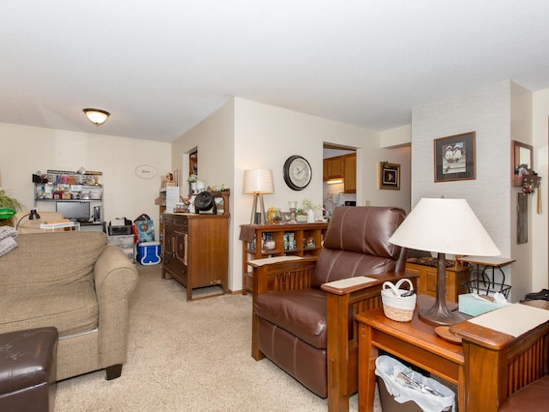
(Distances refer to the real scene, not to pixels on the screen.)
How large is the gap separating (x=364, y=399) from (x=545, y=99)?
156 inches

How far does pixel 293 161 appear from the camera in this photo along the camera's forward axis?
4.10 m

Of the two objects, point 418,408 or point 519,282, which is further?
point 519,282

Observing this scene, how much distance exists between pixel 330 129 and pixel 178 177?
3.02 metres

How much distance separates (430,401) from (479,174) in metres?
2.97

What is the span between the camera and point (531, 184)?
3278 millimetres

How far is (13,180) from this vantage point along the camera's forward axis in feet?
15.3

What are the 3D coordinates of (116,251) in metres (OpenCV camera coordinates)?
(-1.24, 0.36, 2.22)

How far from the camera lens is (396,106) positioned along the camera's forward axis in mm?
3987

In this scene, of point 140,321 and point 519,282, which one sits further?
point 519,282

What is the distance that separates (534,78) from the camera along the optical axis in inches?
124

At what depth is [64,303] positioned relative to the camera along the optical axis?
1.67 meters

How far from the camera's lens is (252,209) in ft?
12.1

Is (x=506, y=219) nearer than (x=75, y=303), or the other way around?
(x=75, y=303)

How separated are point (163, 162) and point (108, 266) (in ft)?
15.1

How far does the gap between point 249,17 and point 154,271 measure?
3999mm

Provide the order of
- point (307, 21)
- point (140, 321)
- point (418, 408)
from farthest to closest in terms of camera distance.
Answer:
point (140, 321) → point (307, 21) → point (418, 408)

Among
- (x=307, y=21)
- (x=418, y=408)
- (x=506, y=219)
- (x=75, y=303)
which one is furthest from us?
(x=506, y=219)

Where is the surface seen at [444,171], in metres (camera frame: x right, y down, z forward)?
(2.07, -0.42, 3.64)

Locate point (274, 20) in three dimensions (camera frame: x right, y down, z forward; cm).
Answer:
(0, -134, 210)

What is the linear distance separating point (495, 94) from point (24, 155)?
6.78 m

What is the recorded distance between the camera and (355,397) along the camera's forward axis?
166 cm

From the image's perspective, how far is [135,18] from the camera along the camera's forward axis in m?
2.04
